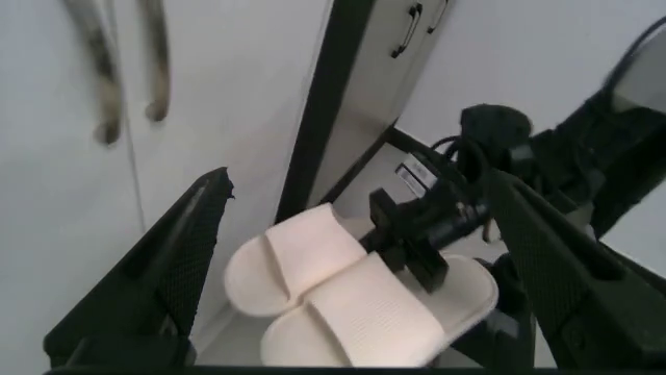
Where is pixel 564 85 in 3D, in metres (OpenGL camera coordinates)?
(0.740, 0.333, -1.056)

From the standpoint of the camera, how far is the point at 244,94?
27.2 cm

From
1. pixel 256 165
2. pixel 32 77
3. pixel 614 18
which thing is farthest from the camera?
pixel 614 18

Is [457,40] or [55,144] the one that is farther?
[457,40]

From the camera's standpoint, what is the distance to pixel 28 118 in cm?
13.5

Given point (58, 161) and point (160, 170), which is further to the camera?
point (160, 170)

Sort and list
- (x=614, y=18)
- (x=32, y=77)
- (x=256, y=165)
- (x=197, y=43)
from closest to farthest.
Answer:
(x=32, y=77), (x=197, y=43), (x=256, y=165), (x=614, y=18)

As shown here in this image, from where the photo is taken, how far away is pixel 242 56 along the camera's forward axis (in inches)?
10.04

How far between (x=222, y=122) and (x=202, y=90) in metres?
0.036

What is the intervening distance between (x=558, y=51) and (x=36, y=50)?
1.262 metres

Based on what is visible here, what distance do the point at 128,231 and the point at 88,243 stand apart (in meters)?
0.026

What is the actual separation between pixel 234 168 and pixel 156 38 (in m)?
0.137

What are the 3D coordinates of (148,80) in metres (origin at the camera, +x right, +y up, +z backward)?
(-0.100, 0.060, -0.183)

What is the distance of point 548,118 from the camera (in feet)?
3.668

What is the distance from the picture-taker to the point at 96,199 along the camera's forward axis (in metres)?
0.176

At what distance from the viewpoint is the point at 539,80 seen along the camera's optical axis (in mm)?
1079

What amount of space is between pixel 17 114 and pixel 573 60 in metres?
1.291

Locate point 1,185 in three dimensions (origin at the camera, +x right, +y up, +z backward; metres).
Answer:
(-0.132, 0.002, -0.133)

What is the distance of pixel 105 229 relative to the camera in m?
0.187

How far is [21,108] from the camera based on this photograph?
13.1cm

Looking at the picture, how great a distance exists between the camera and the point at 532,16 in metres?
1.007

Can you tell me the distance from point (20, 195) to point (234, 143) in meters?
0.158

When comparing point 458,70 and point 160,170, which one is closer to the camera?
point 160,170
